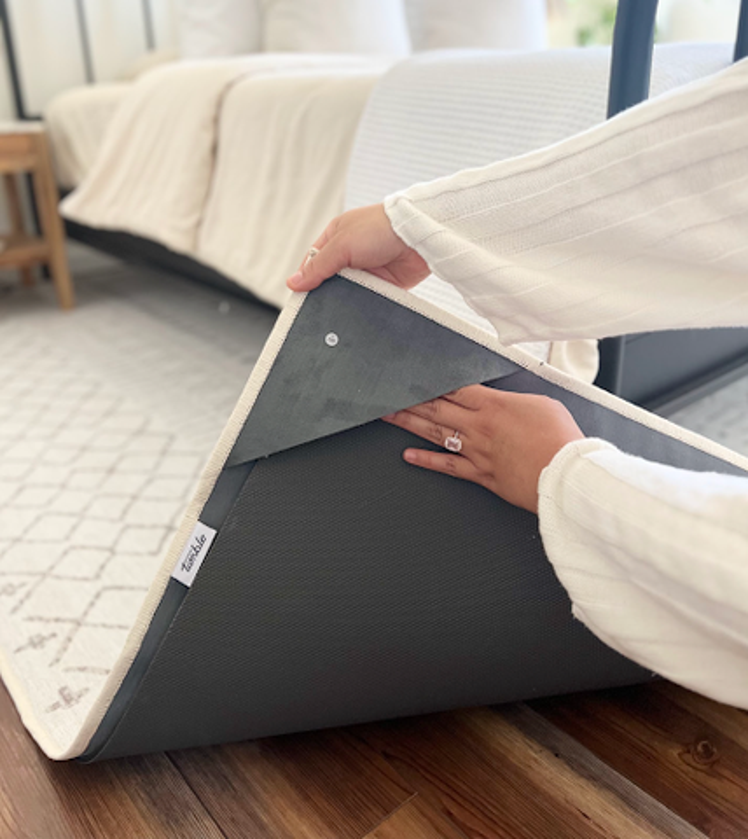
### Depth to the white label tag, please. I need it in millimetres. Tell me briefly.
Relative to the camera, the white label tag sits at a depth of 975 millimetres.

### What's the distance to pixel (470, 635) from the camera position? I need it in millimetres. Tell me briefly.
From where the picture was taken, pixel (470, 635) is about 1040 millimetres away.

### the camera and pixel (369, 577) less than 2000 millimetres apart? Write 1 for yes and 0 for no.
1

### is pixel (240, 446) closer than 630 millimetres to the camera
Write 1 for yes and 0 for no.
0

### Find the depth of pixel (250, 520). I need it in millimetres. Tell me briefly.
Pixel (250, 520) lies at roughly 972 millimetres from the camera.

